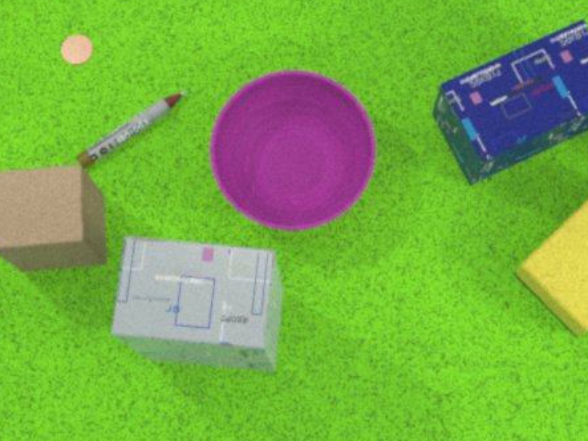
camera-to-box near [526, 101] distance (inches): 33.7
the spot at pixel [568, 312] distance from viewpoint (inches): 33.8
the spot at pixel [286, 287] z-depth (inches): 35.8
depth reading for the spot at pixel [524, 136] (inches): 33.5
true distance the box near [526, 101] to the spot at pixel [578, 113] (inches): 1.5
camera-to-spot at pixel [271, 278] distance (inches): 29.3
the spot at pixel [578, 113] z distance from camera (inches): 33.6
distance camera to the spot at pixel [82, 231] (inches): 32.5
